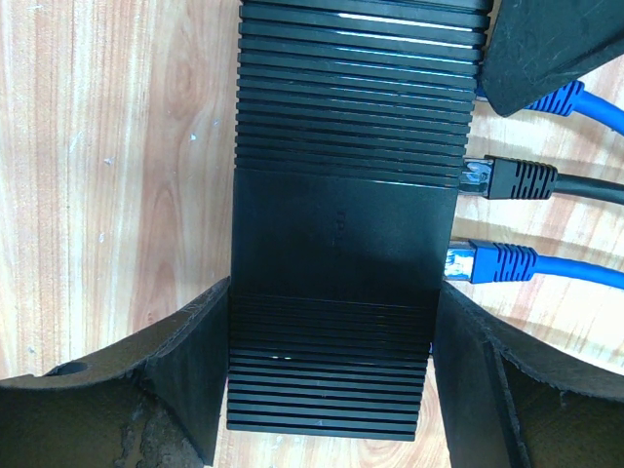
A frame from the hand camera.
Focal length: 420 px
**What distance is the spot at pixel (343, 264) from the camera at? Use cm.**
roughly 12.6 cm

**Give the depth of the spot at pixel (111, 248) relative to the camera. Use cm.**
roughly 15.6 cm

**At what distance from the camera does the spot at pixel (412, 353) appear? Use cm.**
roughly 13.3 cm

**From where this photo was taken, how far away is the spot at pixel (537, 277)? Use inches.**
roughly 6.0 in

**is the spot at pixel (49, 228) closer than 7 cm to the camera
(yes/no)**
no

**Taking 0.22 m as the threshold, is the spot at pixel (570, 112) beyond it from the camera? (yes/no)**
no

